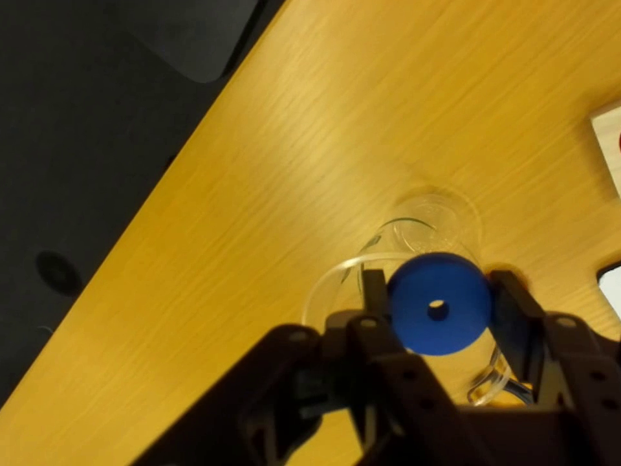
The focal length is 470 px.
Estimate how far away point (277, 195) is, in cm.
32.6
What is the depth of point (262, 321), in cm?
38.7
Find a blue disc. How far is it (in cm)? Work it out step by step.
Location: (438, 287)
Edges: (434, 253), (447, 353)
Size in pixels = √((447 − 434)² + (353 − 253)²) = 101 px
Physical size ≈ 3.7 cm
Distance from the camera = focal length × physical size / size in pixels = 470 × 3.7 / 101 = 17.2 cm
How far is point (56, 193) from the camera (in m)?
1.187
